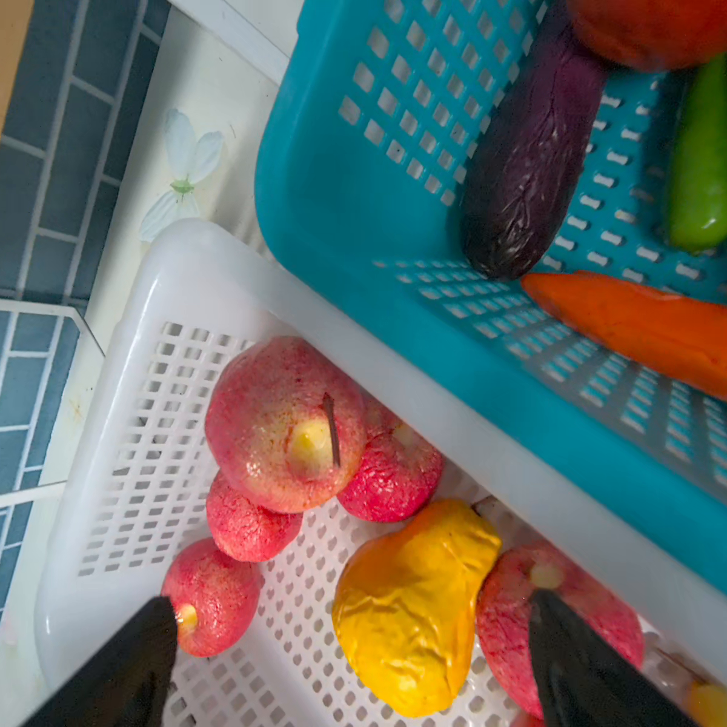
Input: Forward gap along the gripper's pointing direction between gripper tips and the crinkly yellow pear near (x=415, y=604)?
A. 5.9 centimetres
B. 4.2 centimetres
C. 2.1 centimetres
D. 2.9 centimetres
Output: B. 4.2 centimetres
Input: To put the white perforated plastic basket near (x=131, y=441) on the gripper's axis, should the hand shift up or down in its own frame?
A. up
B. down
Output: B. down
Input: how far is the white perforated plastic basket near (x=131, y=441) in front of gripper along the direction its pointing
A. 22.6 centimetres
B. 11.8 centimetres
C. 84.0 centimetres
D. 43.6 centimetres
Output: B. 11.8 centimetres
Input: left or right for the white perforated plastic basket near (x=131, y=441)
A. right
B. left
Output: B. left
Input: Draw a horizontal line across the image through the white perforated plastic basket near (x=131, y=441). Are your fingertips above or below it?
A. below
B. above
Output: A. below
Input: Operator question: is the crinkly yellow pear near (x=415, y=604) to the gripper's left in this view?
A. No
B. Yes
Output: A. No
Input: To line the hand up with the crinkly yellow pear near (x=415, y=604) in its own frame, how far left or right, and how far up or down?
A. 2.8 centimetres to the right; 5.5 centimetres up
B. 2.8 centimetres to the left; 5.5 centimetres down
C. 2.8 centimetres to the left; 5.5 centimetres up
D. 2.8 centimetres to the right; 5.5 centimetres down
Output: D. 2.8 centimetres to the right; 5.5 centimetres down
